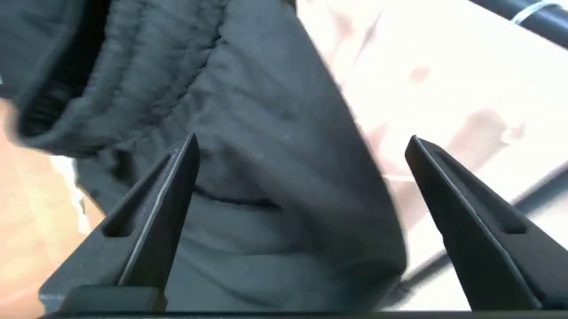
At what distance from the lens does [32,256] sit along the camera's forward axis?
3.343 ft

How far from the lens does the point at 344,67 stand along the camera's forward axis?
0.853 meters

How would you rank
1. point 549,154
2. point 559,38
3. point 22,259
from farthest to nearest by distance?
point 22,259 > point 549,154 > point 559,38

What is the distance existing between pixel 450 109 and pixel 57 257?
4.612ft

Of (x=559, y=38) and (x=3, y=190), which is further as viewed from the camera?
(x=3, y=190)

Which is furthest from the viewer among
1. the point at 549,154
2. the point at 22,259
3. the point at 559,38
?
the point at 22,259

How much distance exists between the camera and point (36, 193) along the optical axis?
117.8cm

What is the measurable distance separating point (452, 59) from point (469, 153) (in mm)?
235

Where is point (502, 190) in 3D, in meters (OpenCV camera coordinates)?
(0.522, 0.071, 0.666)

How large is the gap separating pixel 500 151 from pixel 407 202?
0.289 metres

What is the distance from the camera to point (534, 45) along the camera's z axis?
551 millimetres

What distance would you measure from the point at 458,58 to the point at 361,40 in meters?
0.252

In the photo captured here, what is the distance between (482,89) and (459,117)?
0.080m

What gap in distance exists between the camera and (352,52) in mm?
819

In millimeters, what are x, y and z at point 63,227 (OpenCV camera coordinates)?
(-888, 272, 1130)

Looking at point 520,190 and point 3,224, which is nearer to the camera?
point 520,190

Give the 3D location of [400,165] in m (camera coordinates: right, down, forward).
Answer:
(0.349, 0.015, 0.840)

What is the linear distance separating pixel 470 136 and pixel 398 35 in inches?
12.30

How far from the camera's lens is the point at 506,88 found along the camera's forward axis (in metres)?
0.612

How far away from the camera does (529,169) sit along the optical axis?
619 millimetres

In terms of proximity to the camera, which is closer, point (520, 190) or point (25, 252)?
point (520, 190)

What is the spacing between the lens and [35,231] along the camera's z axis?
1.079 meters

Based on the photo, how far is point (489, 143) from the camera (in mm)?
667
